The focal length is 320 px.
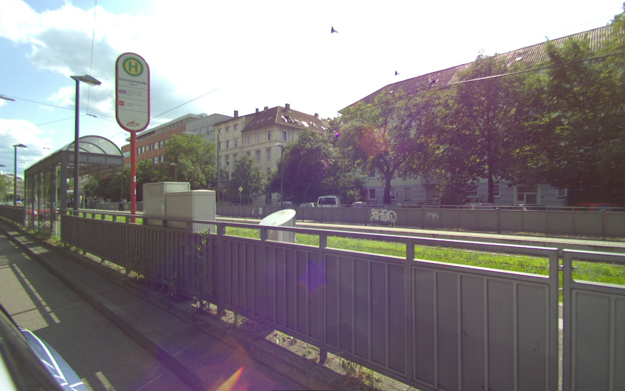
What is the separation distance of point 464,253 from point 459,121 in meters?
16.1

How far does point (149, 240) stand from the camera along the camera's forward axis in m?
4.66

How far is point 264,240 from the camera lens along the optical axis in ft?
39.5

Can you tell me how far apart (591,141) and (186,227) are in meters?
22.5

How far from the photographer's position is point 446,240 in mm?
10595

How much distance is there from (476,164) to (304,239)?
65.0 ft

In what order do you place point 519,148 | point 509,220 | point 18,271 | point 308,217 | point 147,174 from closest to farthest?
point 18,271 < point 509,220 < point 308,217 < point 519,148 < point 147,174

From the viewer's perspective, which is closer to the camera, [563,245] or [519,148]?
[563,245]

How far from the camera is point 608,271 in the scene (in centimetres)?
654

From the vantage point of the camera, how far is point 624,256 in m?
7.72

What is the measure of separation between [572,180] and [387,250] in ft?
55.2

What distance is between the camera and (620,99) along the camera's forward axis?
20511 millimetres

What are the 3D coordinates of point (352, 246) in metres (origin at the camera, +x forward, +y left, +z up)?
(10.50, -1.45, -1.64)

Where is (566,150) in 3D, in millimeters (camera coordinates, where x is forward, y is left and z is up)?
(20434, -16283, 2690)

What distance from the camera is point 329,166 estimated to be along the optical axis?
36847 millimetres

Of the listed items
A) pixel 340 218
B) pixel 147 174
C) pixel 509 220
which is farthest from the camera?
pixel 147 174

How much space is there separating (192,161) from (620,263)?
5090 cm

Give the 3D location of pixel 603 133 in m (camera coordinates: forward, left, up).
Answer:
(17.48, -15.92, 3.19)

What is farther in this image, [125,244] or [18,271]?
[18,271]

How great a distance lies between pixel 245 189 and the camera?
117 ft

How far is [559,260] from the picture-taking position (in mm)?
7636

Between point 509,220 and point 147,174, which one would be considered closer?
point 509,220

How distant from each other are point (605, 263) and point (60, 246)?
13.5 metres
